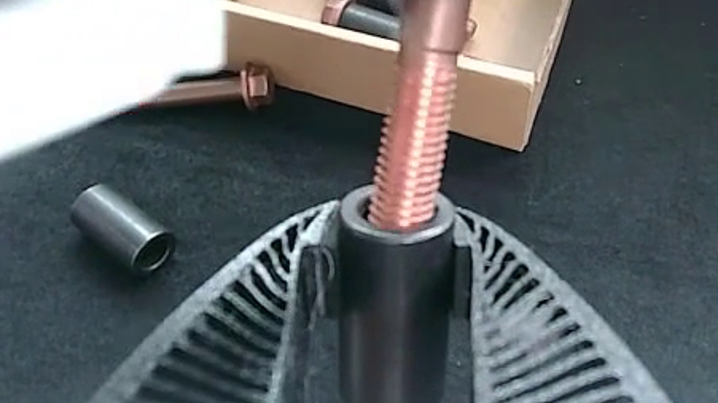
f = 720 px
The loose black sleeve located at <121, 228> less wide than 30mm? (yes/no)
Yes
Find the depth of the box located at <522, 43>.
33.0cm
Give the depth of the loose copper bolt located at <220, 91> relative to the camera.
30.1cm
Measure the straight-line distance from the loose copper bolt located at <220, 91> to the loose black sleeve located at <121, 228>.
7.4cm
